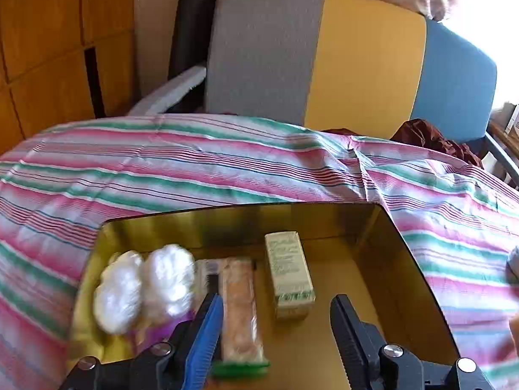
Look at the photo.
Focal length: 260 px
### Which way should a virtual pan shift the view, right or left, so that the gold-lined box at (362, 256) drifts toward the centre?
right

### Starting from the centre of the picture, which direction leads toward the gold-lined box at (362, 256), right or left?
right

